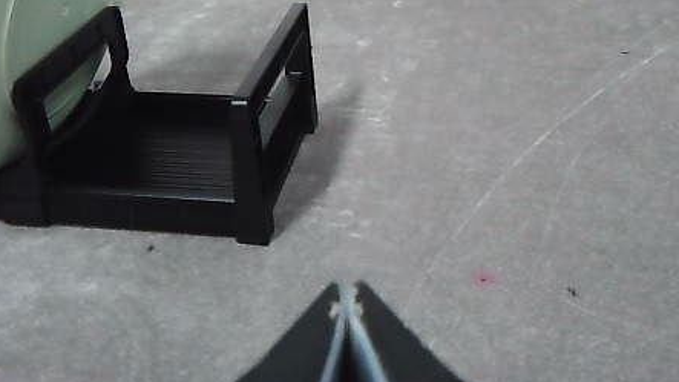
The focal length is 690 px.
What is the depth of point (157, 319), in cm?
29.5
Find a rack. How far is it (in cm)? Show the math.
Position in the image: (170, 161)
Endpoints: (81, 28), (81, 224)
Size in pixels = 224 - 28 = 196 px
Real size ~ 10.5 cm
Depth = focal length * real size / size in pixels = 690 * 10.5 / 196 = 37.0 cm
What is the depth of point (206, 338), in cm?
28.6
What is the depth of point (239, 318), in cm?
29.4
